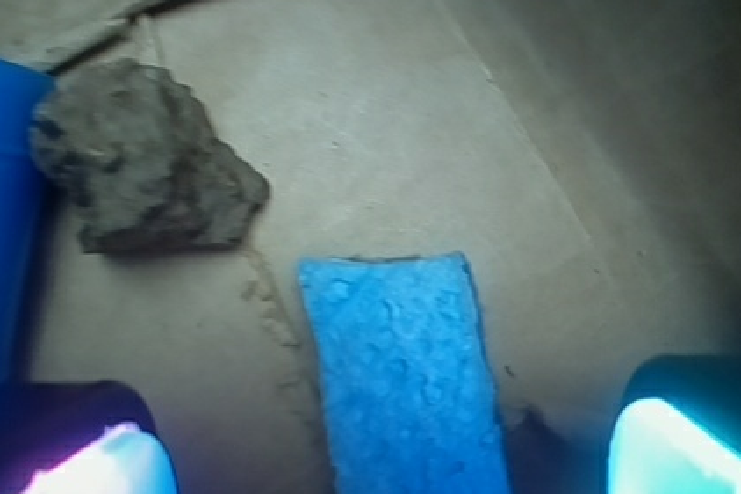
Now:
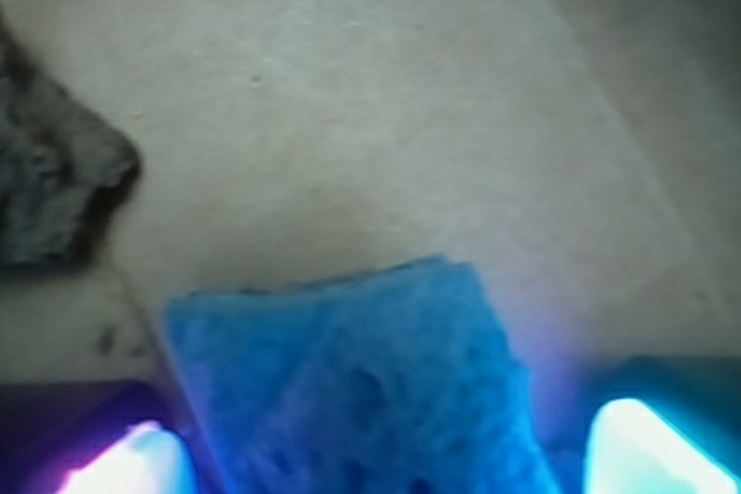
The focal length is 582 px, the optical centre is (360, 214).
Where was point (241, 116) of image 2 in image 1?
[326, 165]
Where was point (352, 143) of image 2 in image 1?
[389, 180]
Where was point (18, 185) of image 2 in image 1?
[219, 201]
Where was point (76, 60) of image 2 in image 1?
[232, 132]
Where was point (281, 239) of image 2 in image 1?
[349, 235]
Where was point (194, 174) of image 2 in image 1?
[299, 198]
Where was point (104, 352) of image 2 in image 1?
[247, 298]
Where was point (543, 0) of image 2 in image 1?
[500, 98]
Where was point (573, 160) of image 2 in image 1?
[517, 191]
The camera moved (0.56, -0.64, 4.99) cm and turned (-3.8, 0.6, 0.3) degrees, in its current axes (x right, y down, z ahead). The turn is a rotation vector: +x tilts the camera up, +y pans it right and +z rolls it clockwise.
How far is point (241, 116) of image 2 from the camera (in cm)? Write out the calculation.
In image 1: (326, 165)
Lens distortion: small
With the camera's turn undone = (326, 165) rotated by (3.8, -0.6, -0.3) degrees = (319, 126)
Disparity in x = 319 − 241 = 78 px
Pixels from centre = 319 − 360 = -41 px
Depth = (focal length × move right − pixels from centre × move ahead) ÷ disparity = (582 × 0.56 − (-41) × 4.99) ÷ 78 = (325.92 − (-204.59)) ÷ 78 = 530.51 ÷ 78 = 6.8 cm
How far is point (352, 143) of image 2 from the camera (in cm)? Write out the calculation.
In image 1: (389, 180)
Lens distortion: small
With the camera's turn undone = (389, 180) rotated by (3.8, -0.6, -0.3) degrees = (383, 141)
Disparity in x = 383 − 352 = 31 px
Pixels from centre = 383 − 360 = 23 px
Depth = (focal length × move right − pixels from centre × move ahead) ÷ disparity = (582 × 0.56 − 23 × 4.99) ÷ 31 = (325.92 − 114.77) ÷ 31 = 211.15 ÷ 31 = 6.8 cm
